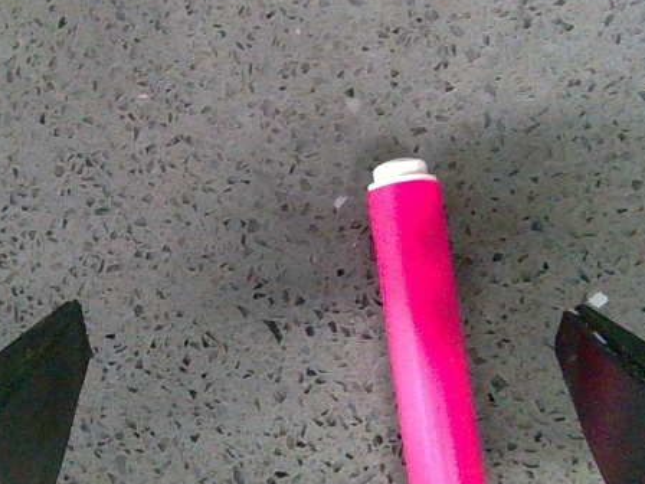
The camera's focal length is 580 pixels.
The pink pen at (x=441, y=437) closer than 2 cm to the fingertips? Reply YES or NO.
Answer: NO
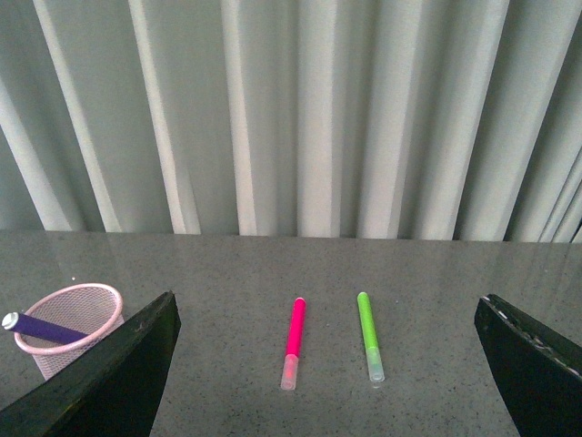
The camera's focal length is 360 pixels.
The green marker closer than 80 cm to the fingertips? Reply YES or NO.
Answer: YES
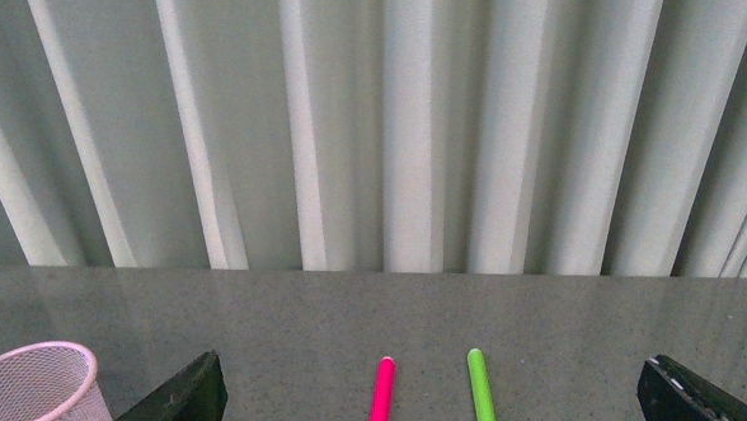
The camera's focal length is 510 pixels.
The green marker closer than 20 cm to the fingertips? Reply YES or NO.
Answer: NO
